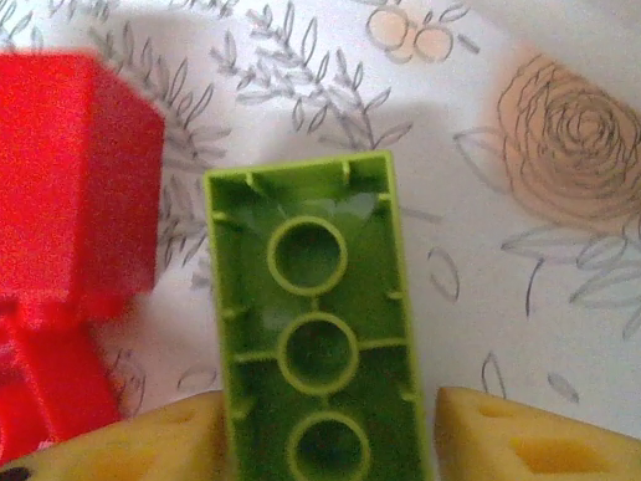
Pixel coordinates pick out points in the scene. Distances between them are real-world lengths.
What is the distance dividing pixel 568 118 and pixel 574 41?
0.111ft

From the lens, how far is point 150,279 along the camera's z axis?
0.330 feet

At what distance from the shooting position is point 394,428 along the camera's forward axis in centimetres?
9.0

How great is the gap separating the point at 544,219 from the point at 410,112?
3.6 centimetres

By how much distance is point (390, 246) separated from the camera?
89 mm

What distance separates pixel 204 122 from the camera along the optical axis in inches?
4.13

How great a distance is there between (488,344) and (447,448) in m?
0.03

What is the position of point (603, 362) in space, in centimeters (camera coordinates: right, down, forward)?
(5.7, 2.5, 9.7)

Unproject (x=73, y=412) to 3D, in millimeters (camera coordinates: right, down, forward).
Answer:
(-43, 30, 85)

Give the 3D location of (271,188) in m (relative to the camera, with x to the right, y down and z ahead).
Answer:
(-0.010, -0.010, 0.095)

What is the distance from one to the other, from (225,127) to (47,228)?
4.4cm

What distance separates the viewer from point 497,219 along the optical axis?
3.93 inches

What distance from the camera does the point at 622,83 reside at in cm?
7.1

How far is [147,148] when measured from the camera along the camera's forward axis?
3.79 inches

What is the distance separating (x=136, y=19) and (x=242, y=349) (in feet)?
0.25

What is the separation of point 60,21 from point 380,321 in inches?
3.81

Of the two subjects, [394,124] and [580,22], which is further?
[394,124]

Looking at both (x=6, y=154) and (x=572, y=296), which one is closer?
(x=6, y=154)

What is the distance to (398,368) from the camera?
0.09 m

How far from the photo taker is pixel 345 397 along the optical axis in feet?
0.29
